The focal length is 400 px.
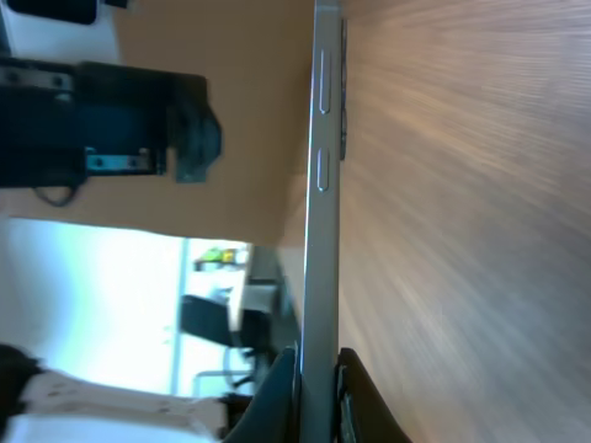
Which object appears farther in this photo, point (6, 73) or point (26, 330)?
point (26, 330)

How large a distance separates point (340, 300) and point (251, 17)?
549 mm

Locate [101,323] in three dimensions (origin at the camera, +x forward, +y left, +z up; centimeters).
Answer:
(303.7, 142.7, -75.1)

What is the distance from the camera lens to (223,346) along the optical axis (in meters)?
2.535

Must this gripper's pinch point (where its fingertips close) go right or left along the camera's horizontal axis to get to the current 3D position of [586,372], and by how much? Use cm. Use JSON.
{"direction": "right", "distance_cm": 15.3}

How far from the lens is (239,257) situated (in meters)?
2.517

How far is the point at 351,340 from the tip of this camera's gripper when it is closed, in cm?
44.2

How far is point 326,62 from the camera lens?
10.5cm

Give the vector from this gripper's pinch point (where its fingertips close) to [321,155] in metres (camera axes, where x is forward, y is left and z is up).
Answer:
(0.002, -0.001, 0.050)

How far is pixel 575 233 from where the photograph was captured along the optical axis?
0.219 meters

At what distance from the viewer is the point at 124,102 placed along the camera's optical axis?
0.238m

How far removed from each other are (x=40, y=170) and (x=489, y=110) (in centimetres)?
30.2

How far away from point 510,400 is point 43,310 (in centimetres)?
334.5

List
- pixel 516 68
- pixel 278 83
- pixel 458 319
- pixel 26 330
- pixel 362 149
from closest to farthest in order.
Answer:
1. pixel 516 68
2. pixel 458 319
3. pixel 362 149
4. pixel 278 83
5. pixel 26 330

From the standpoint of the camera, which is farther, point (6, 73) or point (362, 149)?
point (362, 149)

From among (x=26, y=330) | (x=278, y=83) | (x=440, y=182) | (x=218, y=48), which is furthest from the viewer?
(x=26, y=330)

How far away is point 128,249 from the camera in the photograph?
2.891 meters

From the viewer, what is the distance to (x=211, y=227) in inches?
36.32

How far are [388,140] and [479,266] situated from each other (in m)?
0.210

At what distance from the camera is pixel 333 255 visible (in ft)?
0.290

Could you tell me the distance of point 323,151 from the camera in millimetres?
97

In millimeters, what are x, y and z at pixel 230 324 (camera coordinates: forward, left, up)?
(2452, 386, -623)

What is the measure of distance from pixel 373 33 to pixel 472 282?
14.74 inches

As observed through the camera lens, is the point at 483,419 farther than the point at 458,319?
No

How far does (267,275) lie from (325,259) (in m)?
2.510

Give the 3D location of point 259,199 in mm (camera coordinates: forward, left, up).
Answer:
(917, 80, 49)

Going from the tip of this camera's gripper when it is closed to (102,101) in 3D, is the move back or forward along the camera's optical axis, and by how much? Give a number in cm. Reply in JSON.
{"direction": "forward", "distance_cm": 13.8}
